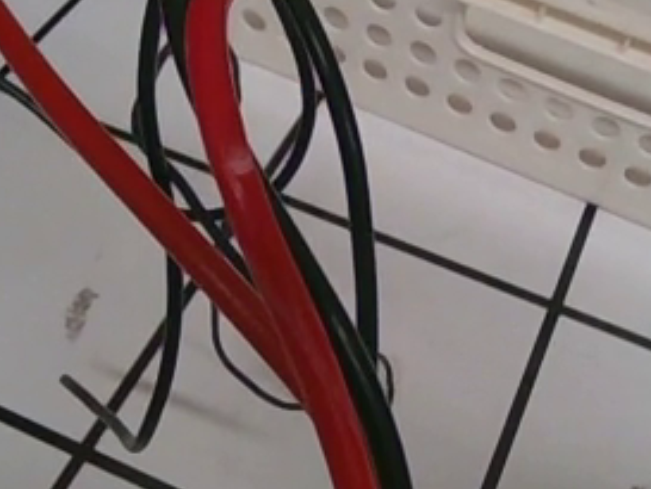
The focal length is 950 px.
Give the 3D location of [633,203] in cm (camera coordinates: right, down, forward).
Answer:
(9.7, -1.3, 29.5)

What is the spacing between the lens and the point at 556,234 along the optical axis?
29.7cm

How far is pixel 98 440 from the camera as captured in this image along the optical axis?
24.7cm

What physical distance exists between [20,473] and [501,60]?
173mm

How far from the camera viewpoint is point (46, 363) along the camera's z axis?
26.0cm

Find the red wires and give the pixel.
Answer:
[230,146]

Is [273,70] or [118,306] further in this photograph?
[273,70]

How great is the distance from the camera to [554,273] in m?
0.29

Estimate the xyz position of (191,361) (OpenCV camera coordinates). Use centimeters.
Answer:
(-3.7, 3.3, 26.3)

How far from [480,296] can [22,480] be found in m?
0.14

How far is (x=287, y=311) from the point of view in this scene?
6.6 centimetres

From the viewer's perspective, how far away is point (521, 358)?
26.9 centimetres

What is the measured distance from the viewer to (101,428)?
0.25 m

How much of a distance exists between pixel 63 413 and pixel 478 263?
12.8 centimetres

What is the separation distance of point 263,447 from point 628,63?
0.14 m

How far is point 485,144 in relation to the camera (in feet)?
1.01

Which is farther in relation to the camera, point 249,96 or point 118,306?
point 249,96

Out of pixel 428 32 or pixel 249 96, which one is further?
pixel 249 96
